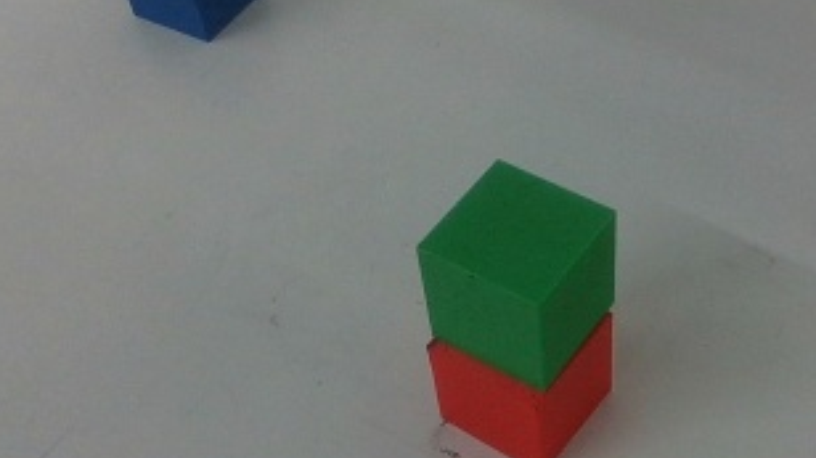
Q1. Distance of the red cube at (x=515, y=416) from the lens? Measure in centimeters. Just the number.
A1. 45.1

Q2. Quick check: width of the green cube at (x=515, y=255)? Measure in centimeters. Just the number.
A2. 6.9

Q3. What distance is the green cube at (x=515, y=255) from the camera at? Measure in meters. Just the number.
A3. 0.399

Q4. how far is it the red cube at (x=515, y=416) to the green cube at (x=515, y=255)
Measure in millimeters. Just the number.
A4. 77

